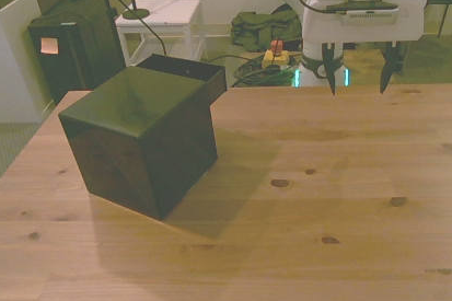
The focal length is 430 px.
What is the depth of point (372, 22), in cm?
69.1
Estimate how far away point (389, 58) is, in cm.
72.4
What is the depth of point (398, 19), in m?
0.686
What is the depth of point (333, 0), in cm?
67.1
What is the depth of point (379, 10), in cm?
68.5
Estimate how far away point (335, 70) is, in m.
0.740
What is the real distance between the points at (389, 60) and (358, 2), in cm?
11.9
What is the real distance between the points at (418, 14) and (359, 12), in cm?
9.2
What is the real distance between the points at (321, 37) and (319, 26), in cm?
1.9
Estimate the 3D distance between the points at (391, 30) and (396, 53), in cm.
4.4
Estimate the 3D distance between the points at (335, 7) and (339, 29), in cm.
3.8
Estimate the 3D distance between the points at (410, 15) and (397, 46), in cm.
5.4
